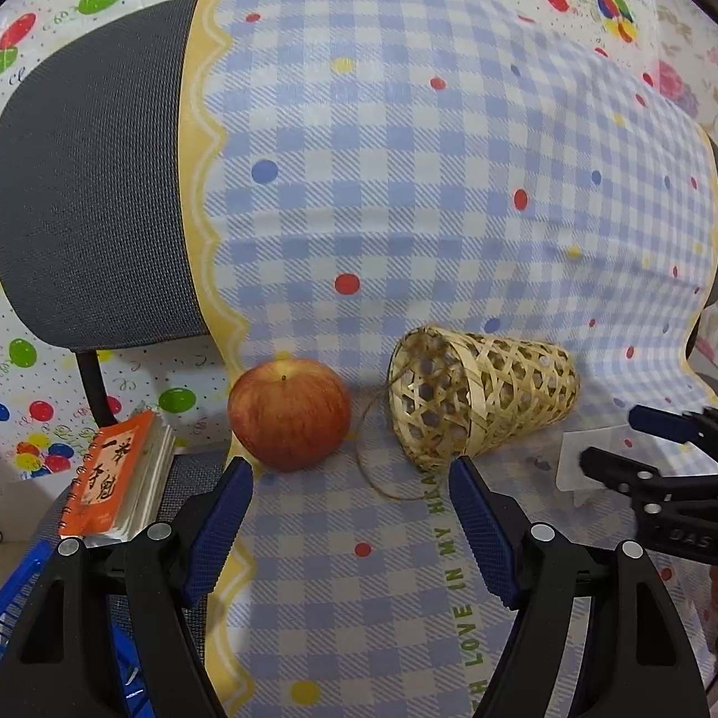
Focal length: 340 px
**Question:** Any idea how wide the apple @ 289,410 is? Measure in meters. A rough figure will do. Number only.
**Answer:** 0.08

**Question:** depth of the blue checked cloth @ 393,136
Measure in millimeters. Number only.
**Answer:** 154

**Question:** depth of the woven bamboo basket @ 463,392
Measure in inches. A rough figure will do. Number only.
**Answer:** 7

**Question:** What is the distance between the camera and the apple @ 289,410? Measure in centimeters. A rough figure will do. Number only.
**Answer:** 20

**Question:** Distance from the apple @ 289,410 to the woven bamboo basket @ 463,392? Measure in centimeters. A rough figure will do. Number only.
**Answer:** 10

